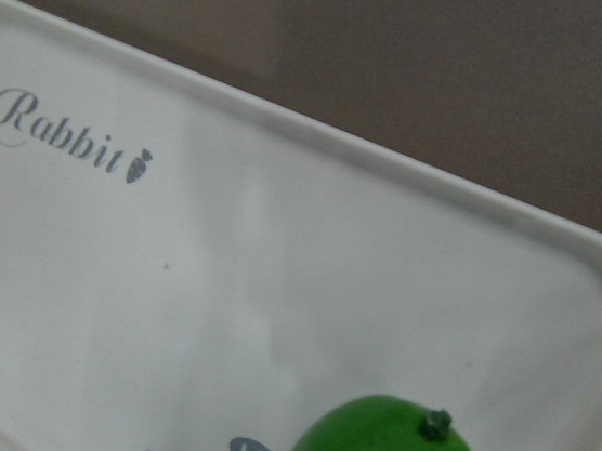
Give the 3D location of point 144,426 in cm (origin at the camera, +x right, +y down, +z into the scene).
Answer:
(-7.1, 9.1, 22.9)

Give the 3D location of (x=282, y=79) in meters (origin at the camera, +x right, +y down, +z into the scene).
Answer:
(-0.007, -0.054, 0.185)

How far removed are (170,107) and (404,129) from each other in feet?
0.30

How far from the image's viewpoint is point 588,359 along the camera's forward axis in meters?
0.16

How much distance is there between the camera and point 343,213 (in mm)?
183

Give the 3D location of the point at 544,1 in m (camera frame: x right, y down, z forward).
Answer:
(0.075, -0.069, 0.152)

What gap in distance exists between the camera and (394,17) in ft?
0.55

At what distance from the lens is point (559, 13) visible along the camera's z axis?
15.1cm

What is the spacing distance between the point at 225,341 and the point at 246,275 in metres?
0.03

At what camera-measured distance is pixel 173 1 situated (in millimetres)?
194

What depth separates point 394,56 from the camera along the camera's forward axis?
0.17 m

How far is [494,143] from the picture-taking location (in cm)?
16.3

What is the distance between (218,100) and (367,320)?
0.10 metres

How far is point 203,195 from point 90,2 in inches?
3.61

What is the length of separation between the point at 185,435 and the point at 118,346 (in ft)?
0.16

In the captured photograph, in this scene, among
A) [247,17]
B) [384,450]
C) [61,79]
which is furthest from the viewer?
[61,79]

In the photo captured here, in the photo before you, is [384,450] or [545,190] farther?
[545,190]

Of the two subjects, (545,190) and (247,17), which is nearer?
(545,190)

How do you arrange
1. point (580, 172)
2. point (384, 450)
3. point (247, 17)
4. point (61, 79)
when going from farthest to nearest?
1. point (61, 79)
2. point (247, 17)
3. point (580, 172)
4. point (384, 450)

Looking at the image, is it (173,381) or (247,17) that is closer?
(247,17)

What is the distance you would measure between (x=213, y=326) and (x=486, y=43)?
14.7cm

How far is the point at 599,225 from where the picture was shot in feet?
0.51

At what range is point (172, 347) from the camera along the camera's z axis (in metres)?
0.22
